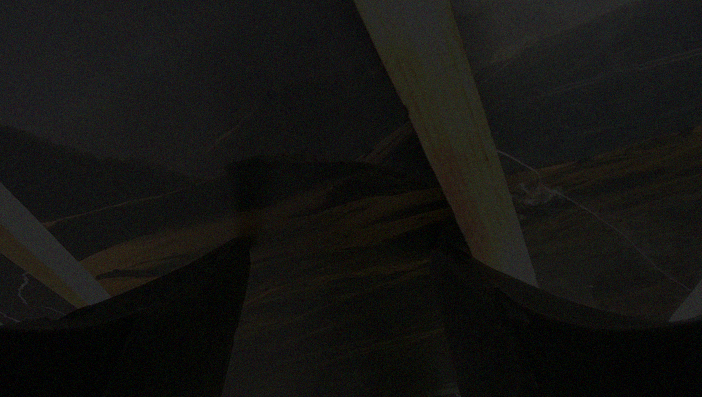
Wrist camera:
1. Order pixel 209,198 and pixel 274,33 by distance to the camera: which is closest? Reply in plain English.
Comparing how far pixel 209,198 and pixel 274,33 are from the camera, the nearer is pixel 274,33.
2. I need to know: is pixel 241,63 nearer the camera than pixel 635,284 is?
yes
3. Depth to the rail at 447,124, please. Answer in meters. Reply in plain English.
The distance between the camera and the rail at 447,124 comes out to 0.110 m.
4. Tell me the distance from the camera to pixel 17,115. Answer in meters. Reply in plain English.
Pixel 17,115 lies at roughly 0.112 m from the camera.
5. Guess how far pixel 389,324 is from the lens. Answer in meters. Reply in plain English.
In this image, the depth of pixel 389,324 is roughly 0.190 m.
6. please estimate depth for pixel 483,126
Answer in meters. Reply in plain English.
The photo places pixel 483,126 at a depth of 0.112 m.
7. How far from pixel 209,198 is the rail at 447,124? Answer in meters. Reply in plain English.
The rail at 447,124 and pixel 209,198 are 0.089 m apart.
